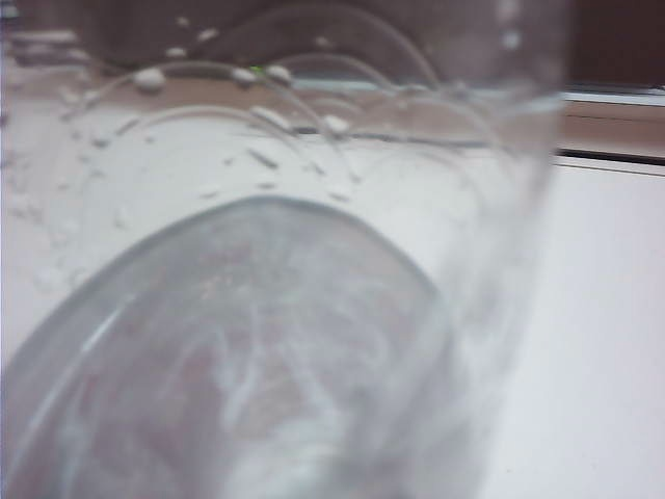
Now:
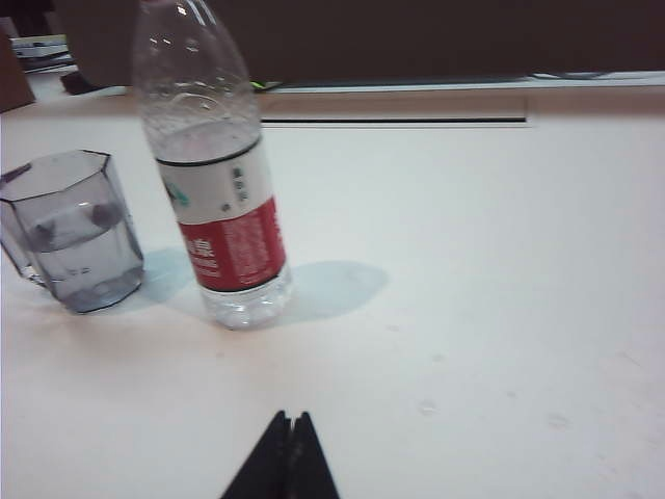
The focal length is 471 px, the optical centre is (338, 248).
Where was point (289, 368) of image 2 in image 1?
out of view
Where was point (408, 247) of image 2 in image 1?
[550, 479]
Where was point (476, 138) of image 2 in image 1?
[609, 191]
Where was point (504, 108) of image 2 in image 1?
[635, 139]
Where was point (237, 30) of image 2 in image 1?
out of view
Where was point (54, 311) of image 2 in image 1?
out of view
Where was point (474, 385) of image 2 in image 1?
out of view
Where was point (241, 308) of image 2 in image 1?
out of view
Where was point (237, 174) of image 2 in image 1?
out of view
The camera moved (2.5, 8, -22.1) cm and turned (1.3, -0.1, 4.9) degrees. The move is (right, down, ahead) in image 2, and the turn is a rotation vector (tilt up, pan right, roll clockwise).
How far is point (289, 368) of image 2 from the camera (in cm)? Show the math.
Match in image 1: out of view, so can't triangulate
Depth by eye ≈ 29.5 cm
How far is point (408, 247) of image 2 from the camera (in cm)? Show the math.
Match in image 1: (550, 479)
Lens distortion: small
Without the rotation = (550, 479) rotated by (-1.3, 0.1, -4.9) degrees = (573, 473)
Disparity in y = 473 - 247 = 226 px
Pixels from centre = 473 - 248 = 225 px
Depth = (focal length * move down - pixels from centre * move ahead) / disparity = (471 * 8 - 225 * (-22.1)) / 226 = (3768 - (-4972.5)) / 226 = 8740.5 / 226 = 38.7 cm
